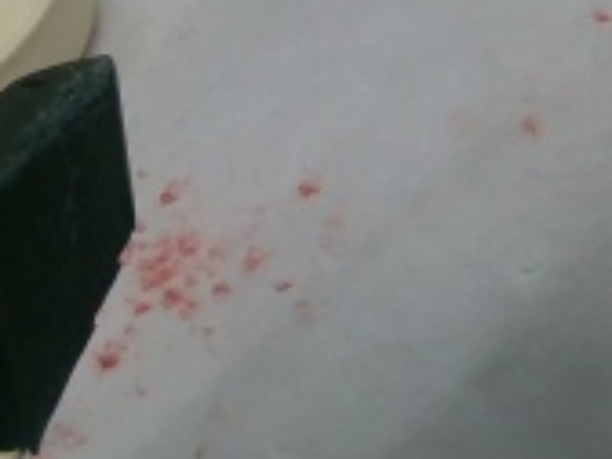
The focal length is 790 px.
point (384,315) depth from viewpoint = 140 millimeters
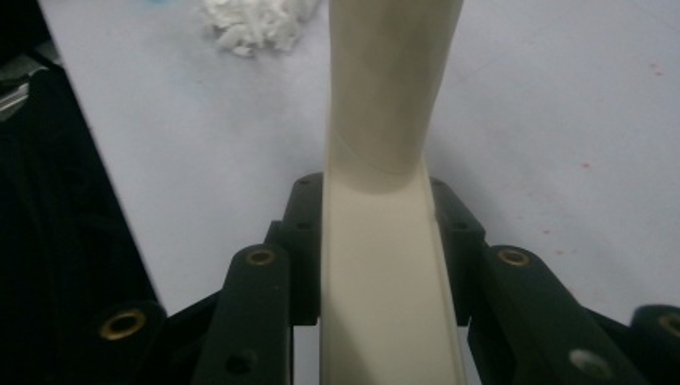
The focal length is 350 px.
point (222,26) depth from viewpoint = 251 millimeters
